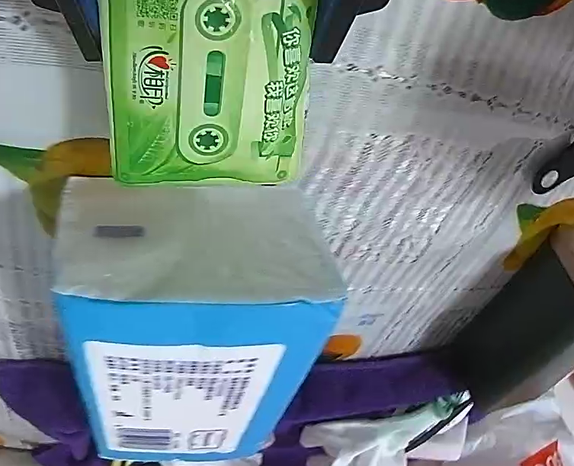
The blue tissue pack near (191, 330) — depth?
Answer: 0.136 meters.
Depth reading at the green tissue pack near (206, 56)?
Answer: 0.099 meters.
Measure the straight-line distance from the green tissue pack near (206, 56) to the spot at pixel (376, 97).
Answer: 0.075 meters.
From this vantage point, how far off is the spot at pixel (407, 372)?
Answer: 0.303 meters.
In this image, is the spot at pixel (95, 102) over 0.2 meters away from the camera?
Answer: No.
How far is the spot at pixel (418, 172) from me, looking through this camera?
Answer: 0.186 meters.
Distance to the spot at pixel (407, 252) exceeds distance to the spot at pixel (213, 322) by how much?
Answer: 0.094 meters.
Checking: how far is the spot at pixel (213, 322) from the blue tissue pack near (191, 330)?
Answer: 0.007 meters.
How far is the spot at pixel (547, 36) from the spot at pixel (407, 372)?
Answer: 0.226 meters.
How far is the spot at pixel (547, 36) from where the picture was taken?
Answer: 0.151 meters.
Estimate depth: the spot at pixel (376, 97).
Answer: 0.155 meters.
